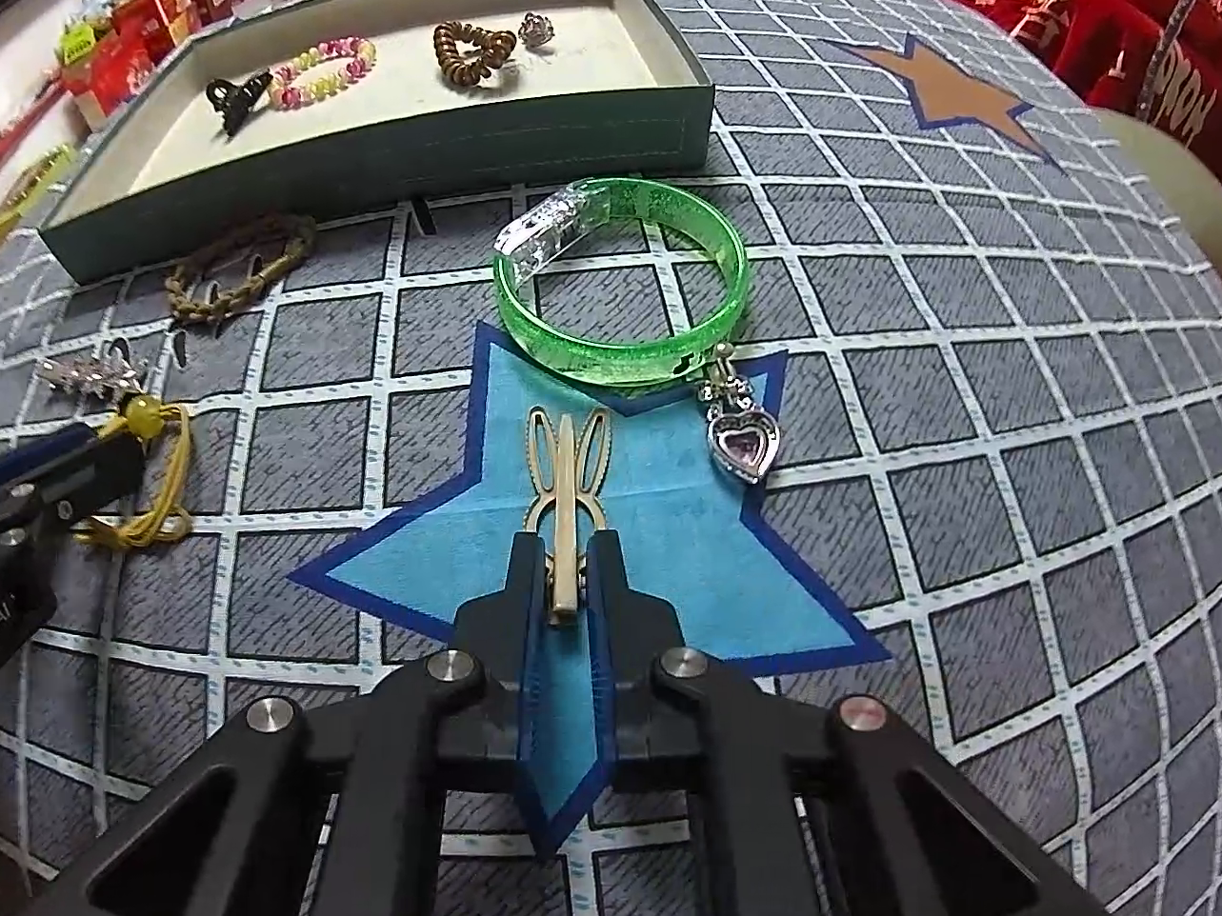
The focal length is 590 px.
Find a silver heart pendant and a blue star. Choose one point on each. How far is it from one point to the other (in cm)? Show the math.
Silver heart pendant: pixel (742, 439), depth ≈ 13.9 cm
Blue star: pixel (699, 543), depth ≈ 13.0 cm
Difference in the image plane ≈ 2.7 cm
Depth difference = 13.9 - 13.0 = 0.9 cm
Distance = √(difference in the image plane² + depth difference²) = √(2.7² + 0.9²) = 2.8 cm
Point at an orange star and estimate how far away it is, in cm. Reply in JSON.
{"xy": [948, 95], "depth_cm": 24.8}
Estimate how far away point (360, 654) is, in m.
0.120
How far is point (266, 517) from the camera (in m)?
0.139
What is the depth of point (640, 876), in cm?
9.1
